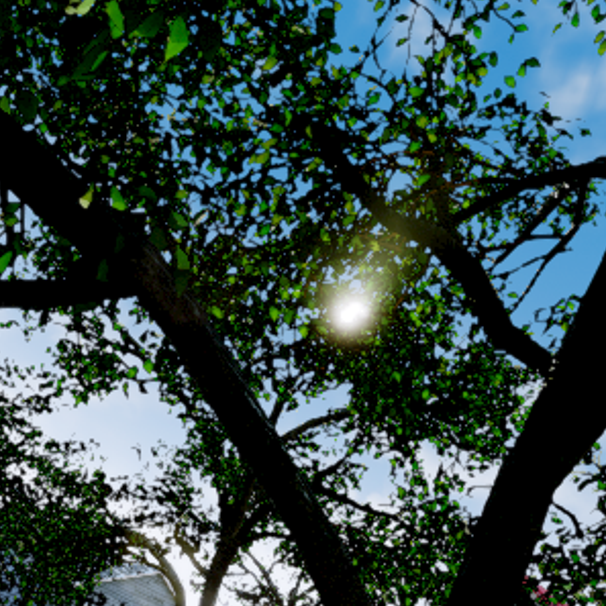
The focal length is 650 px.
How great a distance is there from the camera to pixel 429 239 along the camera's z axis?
7.02 metres

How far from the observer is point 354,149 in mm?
7764

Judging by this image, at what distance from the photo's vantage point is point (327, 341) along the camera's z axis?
719 inches

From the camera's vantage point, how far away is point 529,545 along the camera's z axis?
491 centimetres

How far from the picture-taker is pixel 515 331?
6.41 meters

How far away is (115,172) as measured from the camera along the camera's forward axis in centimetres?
866

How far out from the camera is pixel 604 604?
8.23 m

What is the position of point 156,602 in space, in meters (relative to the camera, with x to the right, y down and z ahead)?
(-9.90, 20.44, 40.67)

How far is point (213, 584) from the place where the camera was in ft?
57.3

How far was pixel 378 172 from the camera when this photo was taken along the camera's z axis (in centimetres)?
857
